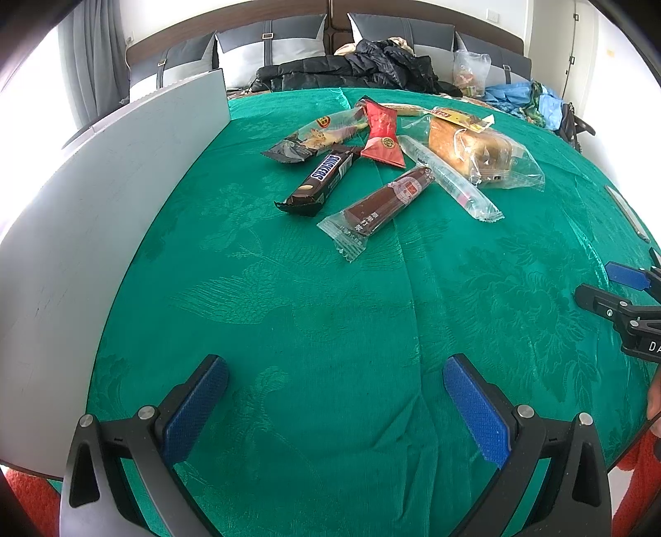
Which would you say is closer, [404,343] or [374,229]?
[404,343]

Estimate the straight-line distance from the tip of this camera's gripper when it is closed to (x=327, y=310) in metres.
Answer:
0.022

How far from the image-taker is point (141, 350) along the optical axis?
0.365 ft

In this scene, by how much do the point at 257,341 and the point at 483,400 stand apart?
10.1 cm

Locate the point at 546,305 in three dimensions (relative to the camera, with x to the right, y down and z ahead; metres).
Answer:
(0.140, 0.015, 0.123)

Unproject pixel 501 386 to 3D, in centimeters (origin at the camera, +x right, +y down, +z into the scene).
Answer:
(8.3, 5.1, 9.8)

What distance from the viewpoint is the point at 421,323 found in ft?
0.399

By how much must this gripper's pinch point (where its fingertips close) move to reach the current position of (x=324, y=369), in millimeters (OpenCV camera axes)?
(-4, 4, -21)

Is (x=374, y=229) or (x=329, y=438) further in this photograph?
(x=374, y=229)

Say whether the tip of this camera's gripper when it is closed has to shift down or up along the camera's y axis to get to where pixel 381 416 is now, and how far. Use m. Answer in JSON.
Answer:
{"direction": "down", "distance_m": 0.021}

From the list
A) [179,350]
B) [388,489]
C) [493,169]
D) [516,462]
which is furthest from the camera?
[493,169]

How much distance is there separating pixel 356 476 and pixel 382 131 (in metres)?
0.264

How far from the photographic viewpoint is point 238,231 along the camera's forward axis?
16.4cm

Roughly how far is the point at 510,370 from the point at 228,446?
0.460ft

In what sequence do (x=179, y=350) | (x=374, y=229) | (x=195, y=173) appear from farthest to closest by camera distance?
1. (x=195, y=173)
2. (x=374, y=229)
3. (x=179, y=350)

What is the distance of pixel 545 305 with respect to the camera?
123mm

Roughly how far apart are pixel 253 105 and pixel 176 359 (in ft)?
1.573

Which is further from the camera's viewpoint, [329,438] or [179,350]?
[179,350]

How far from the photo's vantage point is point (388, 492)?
76 mm

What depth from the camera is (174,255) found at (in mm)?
153

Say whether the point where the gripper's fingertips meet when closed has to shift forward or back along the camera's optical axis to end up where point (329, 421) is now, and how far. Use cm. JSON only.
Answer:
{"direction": "back", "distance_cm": 3.5}

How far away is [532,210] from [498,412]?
21.6cm

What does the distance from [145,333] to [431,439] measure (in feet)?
0.524

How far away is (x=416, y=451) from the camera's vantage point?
0.281ft

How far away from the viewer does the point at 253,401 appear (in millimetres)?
100

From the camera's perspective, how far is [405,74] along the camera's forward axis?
687mm

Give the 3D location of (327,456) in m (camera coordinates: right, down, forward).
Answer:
(-0.003, 0.070, 0.086)
